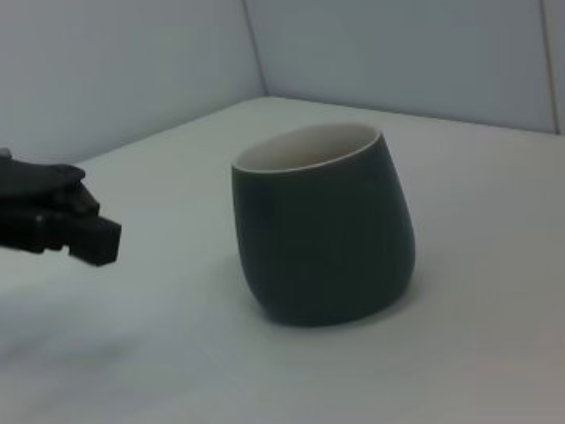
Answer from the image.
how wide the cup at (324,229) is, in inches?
I'd estimate 3.5in.
